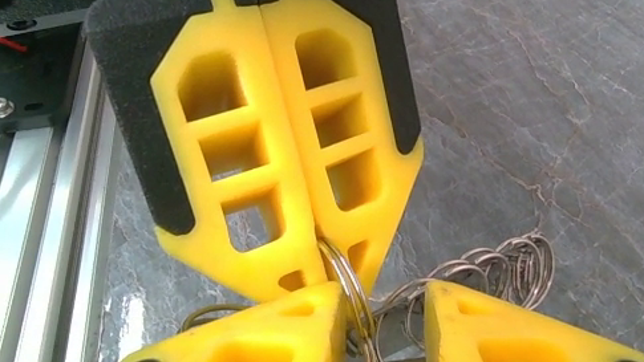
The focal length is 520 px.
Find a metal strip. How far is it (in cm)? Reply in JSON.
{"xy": [44, 310], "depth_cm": 25.1}
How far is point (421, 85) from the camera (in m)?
0.366
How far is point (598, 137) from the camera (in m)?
0.342
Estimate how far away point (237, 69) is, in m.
0.088
